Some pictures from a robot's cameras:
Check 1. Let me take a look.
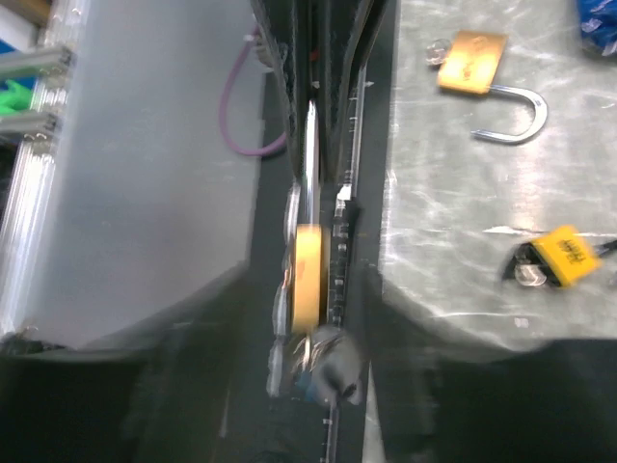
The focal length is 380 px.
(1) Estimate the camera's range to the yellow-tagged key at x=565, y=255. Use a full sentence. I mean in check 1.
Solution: The depth of the yellow-tagged key at x=565, y=255 is 0.319 m.
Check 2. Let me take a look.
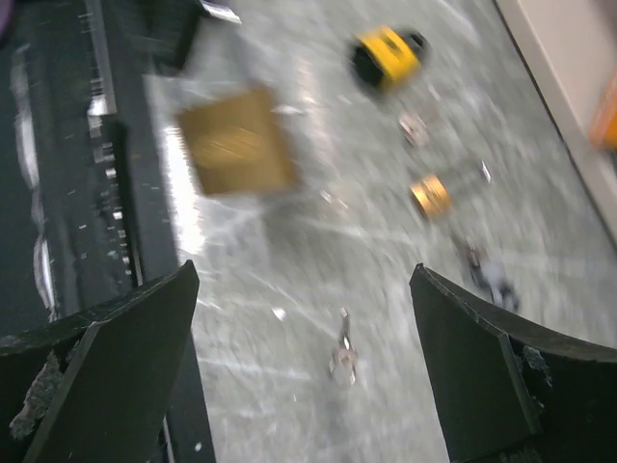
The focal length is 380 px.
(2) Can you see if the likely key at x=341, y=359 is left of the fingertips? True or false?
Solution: False.
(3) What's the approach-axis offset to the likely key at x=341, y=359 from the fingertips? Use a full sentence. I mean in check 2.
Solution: For the fingertips to be even with the likely key at x=341, y=359, the arm must advance 0.037 m.
